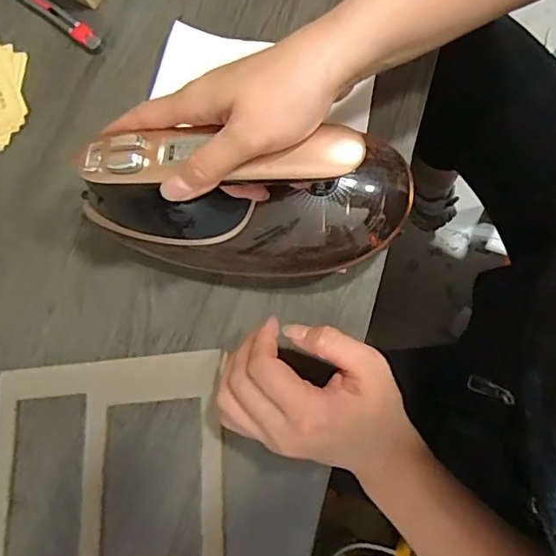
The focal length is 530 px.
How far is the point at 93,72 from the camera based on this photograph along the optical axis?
495mm

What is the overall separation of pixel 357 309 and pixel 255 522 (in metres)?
0.160

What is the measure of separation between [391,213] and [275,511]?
0.222 m

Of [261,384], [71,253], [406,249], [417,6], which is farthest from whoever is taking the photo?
[406,249]

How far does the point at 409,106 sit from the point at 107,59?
277 millimetres

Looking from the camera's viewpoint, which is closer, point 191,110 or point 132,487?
point 191,110

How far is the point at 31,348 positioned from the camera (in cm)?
46.7

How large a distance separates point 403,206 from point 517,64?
250 millimetres

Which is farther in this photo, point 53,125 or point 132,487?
point 53,125

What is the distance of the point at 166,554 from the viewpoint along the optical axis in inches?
16.58

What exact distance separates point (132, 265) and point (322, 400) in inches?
8.21

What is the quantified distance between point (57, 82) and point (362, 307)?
339mm

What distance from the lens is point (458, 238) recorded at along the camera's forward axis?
3.615ft

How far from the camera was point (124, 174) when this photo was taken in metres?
0.330

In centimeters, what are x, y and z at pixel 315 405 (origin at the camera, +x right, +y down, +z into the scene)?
(2.5, 7.2, 33.1)

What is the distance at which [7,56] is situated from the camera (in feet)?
1.670

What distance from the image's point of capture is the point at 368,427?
34.9 cm

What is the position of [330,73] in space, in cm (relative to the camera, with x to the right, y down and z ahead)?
(2.8, -11.0, 27.3)

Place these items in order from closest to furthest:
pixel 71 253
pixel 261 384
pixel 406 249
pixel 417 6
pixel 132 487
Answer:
pixel 417 6 → pixel 261 384 → pixel 132 487 → pixel 71 253 → pixel 406 249

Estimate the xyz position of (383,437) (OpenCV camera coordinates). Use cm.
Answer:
(7.1, 10.0, 35.7)

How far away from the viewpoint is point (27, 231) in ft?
1.593

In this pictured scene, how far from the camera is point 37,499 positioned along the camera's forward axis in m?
0.446

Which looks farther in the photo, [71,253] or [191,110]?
[71,253]
